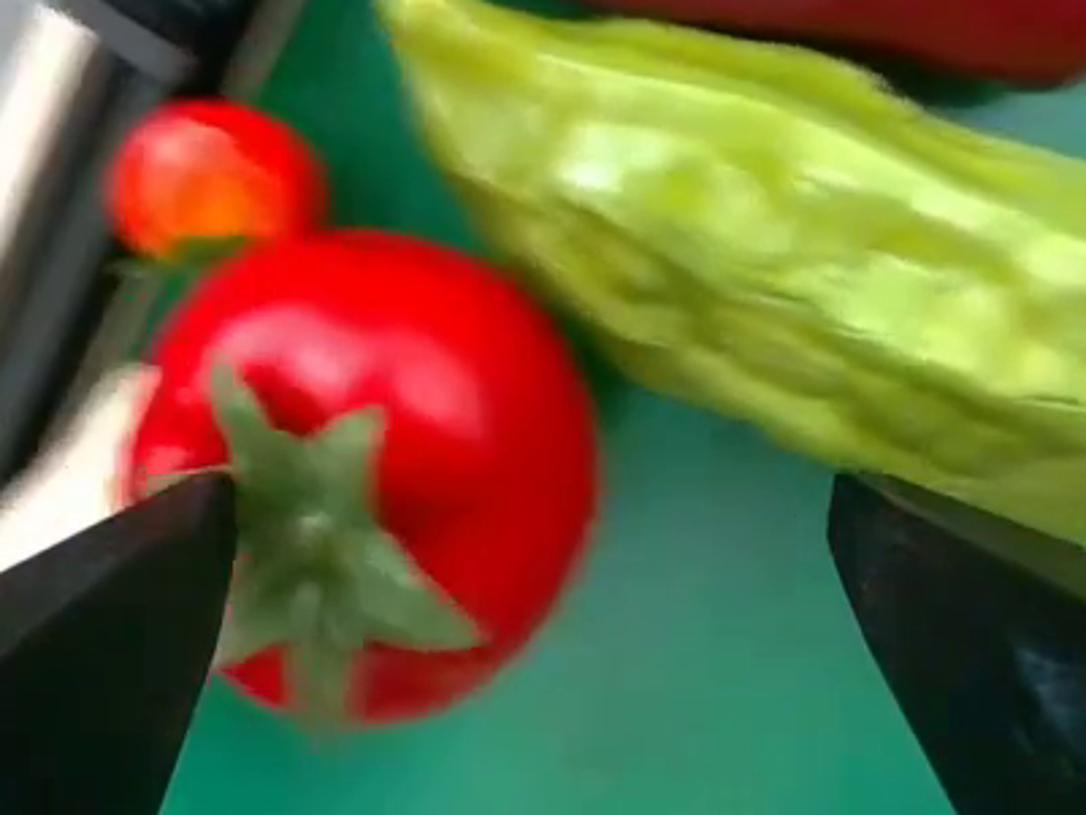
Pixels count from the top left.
Which side of the bumpy green veggie needs a block so the red tomato at (218,174) can't slide sideways into it, left or right, from the camera's view? Format: JSON
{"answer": "left"}
Reading this photo right to left, which comes first, the red tomato at (218,174) or the bumpy green veggie? Format: JSON
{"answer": "the bumpy green veggie"}
